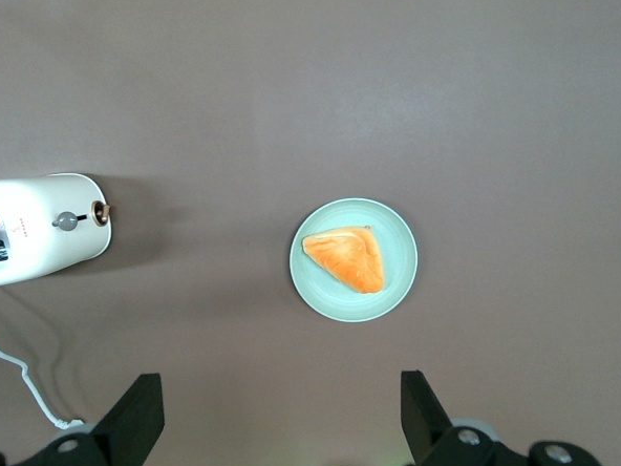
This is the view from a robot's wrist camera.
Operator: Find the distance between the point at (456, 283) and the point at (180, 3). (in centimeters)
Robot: approximately 61.0 cm
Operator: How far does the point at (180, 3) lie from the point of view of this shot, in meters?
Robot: approximately 0.591 m
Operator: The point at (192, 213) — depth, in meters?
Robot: approximately 0.644 m
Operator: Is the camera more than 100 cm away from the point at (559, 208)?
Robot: no
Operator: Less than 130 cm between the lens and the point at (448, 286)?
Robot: yes
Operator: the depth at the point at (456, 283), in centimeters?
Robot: approximately 66.4 cm
